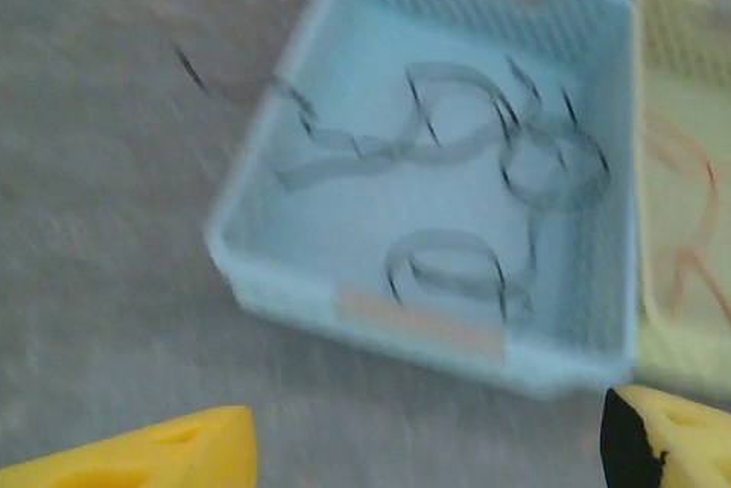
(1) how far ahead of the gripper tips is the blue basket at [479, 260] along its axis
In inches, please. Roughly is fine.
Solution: About 10 in along the axis.
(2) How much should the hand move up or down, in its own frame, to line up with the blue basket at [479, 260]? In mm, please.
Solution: Go 132 mm down.
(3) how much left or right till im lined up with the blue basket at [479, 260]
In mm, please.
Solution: Close to 33 mm right.
